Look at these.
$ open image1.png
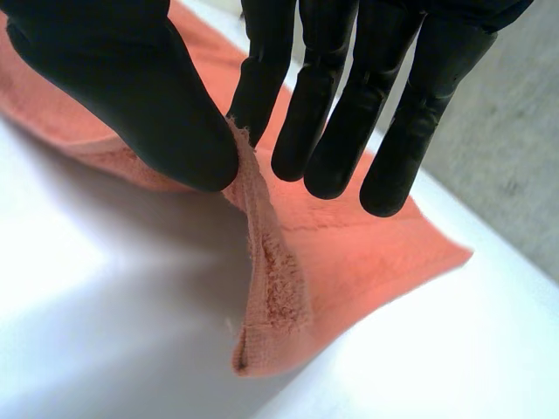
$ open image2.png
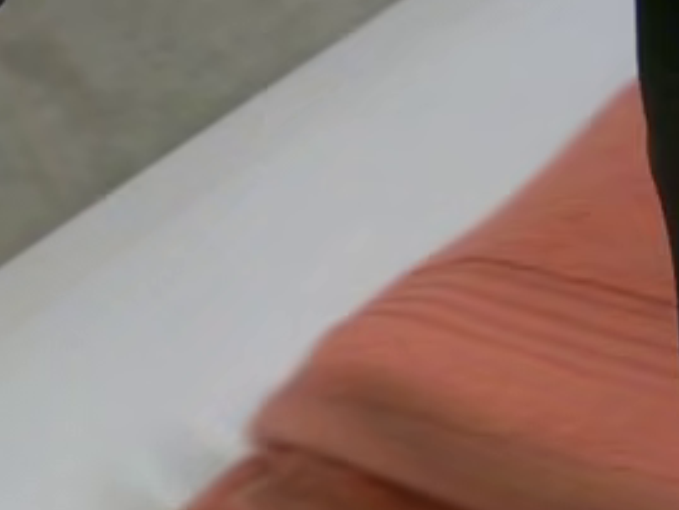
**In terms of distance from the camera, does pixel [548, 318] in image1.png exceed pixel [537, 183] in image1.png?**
No.

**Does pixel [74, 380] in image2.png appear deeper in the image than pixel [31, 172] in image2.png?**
No.

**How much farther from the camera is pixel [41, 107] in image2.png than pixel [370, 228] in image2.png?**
Approximately 0.258 m.

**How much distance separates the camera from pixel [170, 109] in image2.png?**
Approximately 0.728 m.

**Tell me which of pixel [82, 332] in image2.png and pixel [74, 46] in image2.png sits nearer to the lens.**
Pixel [82, 332] in image2.png.

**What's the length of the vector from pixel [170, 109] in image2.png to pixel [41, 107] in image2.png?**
Approximately 0.095 m.

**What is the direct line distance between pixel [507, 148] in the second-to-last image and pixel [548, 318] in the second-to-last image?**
Approximately 0.281 m.

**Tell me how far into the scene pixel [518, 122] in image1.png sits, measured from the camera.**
Approximately 0.563 m.

